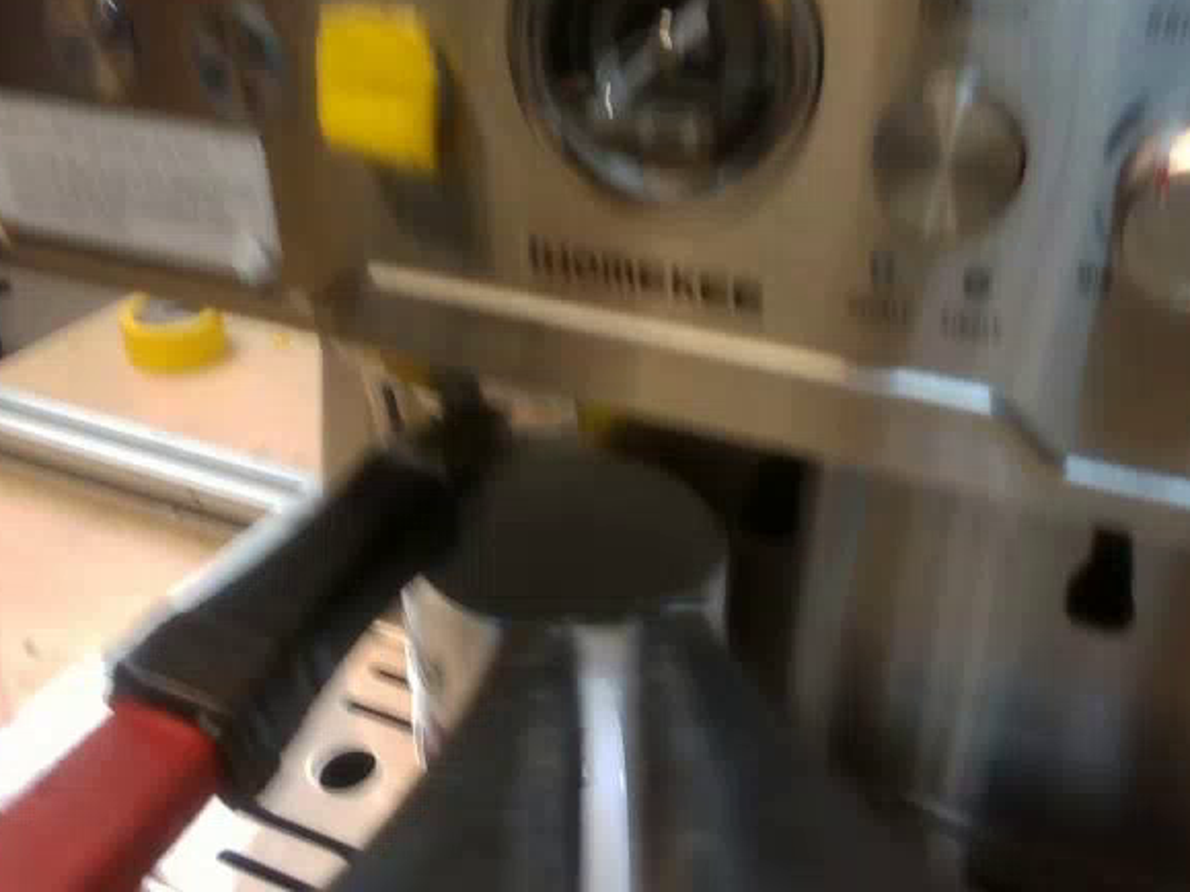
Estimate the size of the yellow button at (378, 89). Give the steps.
True size ≈ 2.5 cm
Edges: (378, 5), (378, 163)
Size in the image = 163 − 5 = 158 px
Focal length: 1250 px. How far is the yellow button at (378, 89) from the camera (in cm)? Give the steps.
Depth = focal length × true size ÷ size in the image = 1250 × 2.5 ÷ 158 = 19.8 cm
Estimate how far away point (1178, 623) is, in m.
0.278
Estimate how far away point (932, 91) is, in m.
0.173
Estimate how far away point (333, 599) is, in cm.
21.8
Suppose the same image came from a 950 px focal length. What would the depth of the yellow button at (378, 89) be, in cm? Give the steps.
Depth = focal length × true size ÷ size in the image = 950 × 2.5 ÷ 158 = 15.0 cm
